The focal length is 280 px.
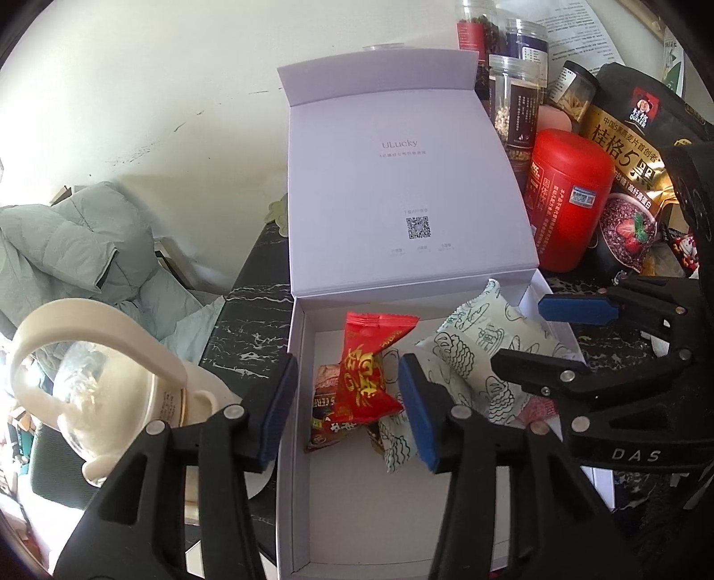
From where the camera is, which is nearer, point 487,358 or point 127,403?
point 127,403

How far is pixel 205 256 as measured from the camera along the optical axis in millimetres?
701

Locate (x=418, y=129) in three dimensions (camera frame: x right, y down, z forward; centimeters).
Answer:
(7.1, -16.0, 24.2)

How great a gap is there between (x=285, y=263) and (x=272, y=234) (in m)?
0.081

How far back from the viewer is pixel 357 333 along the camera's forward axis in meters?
0.166

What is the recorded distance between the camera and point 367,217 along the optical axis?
231mm

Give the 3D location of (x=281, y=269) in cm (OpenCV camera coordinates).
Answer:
(-8.7, -2.2, 34.6)

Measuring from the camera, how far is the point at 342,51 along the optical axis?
0.303 metres

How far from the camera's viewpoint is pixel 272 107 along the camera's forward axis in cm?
38.6

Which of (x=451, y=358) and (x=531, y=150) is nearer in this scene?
(x=451, y=358)

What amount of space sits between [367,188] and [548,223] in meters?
0.201

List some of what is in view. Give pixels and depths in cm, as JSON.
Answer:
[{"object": "wall", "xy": [156, 90], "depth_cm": 34.1}, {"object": "jars", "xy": [512, 103], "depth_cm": 19.8}, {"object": "white box", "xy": [303, 446], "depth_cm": 18.0}]

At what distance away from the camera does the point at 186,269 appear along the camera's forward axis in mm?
754

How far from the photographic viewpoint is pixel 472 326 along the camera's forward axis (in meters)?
0.175

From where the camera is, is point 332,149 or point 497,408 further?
point 332,149

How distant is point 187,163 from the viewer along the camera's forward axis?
18.96 inches

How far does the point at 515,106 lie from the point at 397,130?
5.23 inches
